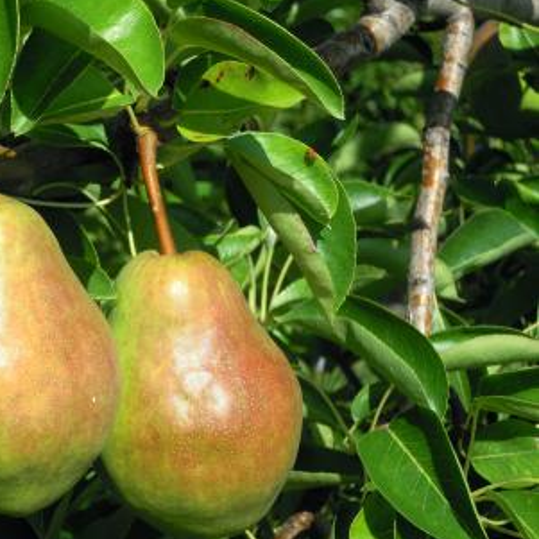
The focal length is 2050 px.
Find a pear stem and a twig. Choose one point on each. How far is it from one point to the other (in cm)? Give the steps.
Pear stem: at (153, 187), depth ≈ 63.1 cm
Twig: at (437, 167), depth ≈ 77.2 cm
Offset across the image ≈ 11.2 cm
Depth offset = 77.2 - 63.1 = 14.1 cm
Distance = sqrt(offset across the image^2 + depth offset^2) = sqrt(11.2^2 + 14.1^2) = 18.0 cm
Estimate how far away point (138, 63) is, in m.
0.581
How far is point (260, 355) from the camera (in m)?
0.629
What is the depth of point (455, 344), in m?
0.702
